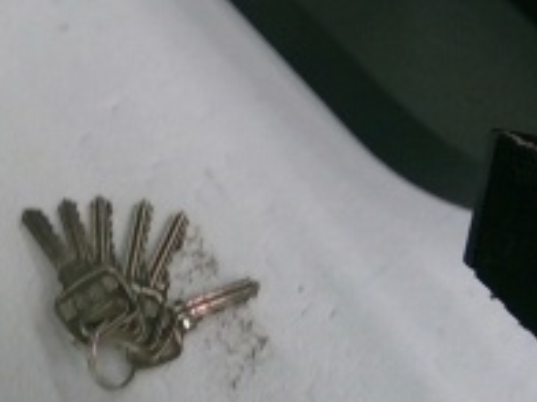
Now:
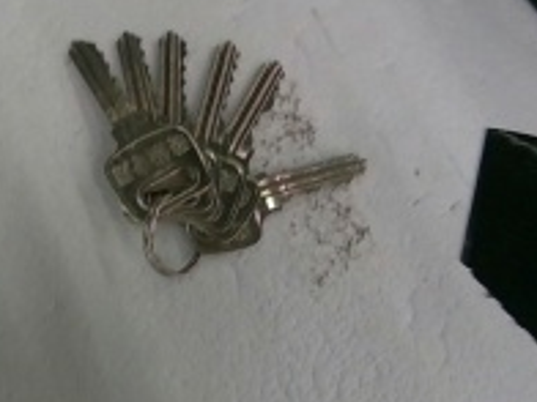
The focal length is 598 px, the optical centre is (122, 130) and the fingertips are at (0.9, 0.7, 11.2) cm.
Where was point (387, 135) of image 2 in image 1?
[274, 261]
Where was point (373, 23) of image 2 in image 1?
[253, 176]
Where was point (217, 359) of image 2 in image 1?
out of view
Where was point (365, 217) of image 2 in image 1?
[264, 328]
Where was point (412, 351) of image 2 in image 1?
out of view
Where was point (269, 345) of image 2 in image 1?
out of view
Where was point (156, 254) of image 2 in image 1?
[99, 373]
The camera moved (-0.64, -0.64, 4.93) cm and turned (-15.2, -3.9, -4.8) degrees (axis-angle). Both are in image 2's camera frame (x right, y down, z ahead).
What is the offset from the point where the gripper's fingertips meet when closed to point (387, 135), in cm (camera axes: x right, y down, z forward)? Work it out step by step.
Match in image 1: (274, 261)
Lens distortion: small
Corrected for the turn = (274, 261) rotated by (15.2, 3.9, 4.8) degrees = (309, 115)
Shift in x = 309 − 387 = -78 px
Pixels from centre = 309 − 122 = 187 px
Depth = (focal length × move right − pixels from centre × move ahead) ÷ shift = (598 × (-0.64) − 187 × 4.93) ÷ (-78) = (-382.72 − 921.91) ÷ (-78) = -1304.63 ÷ (-78) = 16.7 cm
Right of the camera = (x − centre x) × depth ÷ focal length = (387 − 122) × 16.7 ÷ 598 = 7.4 cm
Down from the camera = (y − centre y) × depth ÷ focal length = (135 − 130) × 16.7 ÷ 598 = 0.1 cm
Offset = (right, down, depth) − fingertips = (7.4, 0.1, 16.7) − (0.9, 0.7, 11.2) = (6.5, -0.6, 5.5) cm
Between the fingers? no
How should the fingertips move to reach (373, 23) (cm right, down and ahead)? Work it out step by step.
Match in image 1: (253, 176)
Lens distortion: small
Corrected for the turn = (253, 176) rotated by (15.2, 3.9, 4.8) degrees = (301, 28)
Shift in x = 301 − 373 = -72 px
Pixels from centre = 301 − 122 = 179 px
Depth = (focal length × move right − pixels from centre × move ahead) ÷ shift = (598 × (-0.64) − 179 × 4.93) ÷ (-72) = (-382.72 − 882.47) ÷ (-72) = -1265.19 ÷ (-72) = 17.6 cm
Right of the camera = (x − centre x) × depth ÷ focal length = (373 − 122) × 17.6 ÷ 598 = 7.4 cm
Down from the camera = (y − centre y) × depth ÷ focal length = (23 − 130) × 17.6 ÷ 598 = -3.1 cm
Offset = (right, down, depth) − fingertips = (7.4, -3.1, 17.6) − (0.9, 0.7, 11.2) = (6.5, -3.8, 6.4) cm
Between the fingers? no
